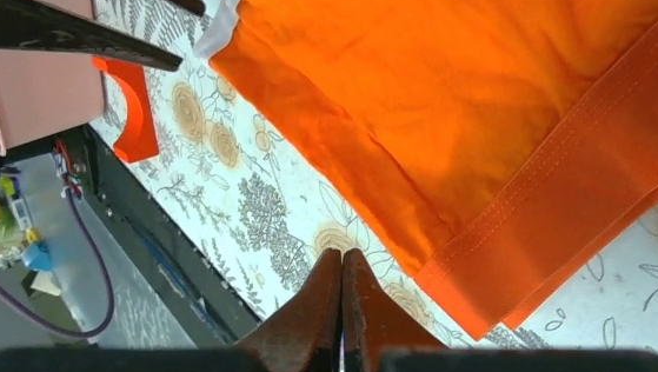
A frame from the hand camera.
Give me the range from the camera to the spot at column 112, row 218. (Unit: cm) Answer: 53.0 cm.
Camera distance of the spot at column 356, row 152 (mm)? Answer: 204 mm.
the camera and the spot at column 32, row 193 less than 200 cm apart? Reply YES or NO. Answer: YES.
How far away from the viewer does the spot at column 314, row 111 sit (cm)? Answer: 21.2 cm.
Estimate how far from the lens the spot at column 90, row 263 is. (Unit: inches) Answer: 27.4 in.
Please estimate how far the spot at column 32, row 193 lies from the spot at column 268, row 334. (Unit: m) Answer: 0.900 m.
